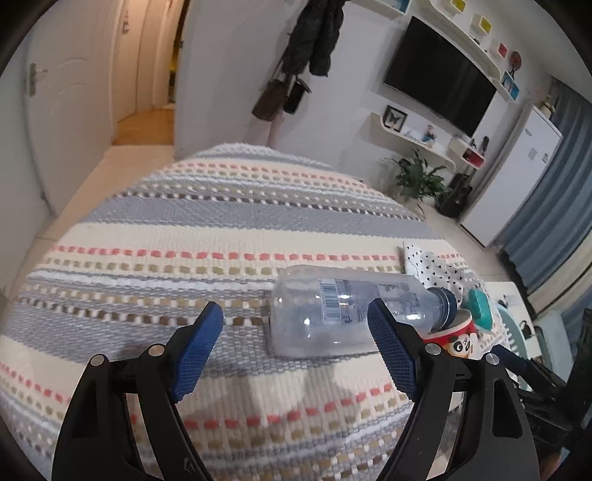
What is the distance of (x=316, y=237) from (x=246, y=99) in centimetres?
143.6

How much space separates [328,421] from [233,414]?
0.06 meters

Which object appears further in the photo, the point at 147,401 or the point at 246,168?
the point at 246,168

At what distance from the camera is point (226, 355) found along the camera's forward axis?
0.13 m

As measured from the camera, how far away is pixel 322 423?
4.61 inches

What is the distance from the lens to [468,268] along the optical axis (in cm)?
28.1

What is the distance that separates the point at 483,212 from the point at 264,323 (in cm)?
262.4

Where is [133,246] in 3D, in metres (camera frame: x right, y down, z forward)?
(-0.136, 0.001, 0.156)

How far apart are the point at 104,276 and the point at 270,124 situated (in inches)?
60.31

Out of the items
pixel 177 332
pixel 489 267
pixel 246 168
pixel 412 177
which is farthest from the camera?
pixel 489 267

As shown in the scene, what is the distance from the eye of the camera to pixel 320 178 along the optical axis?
296 mm

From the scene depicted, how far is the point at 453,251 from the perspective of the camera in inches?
11.48

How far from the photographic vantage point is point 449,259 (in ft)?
0.90

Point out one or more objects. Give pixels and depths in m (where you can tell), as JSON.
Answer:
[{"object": "clear plastic bottle", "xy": [343, 311]}, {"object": "striped cloth", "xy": [221, 229], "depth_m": 0.196}]

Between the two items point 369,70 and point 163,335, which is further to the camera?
point 369,70

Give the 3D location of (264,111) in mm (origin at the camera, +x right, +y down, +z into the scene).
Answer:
(-169, -711, 1053)

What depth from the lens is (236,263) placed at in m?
0.18

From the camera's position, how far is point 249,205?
226 millimetres
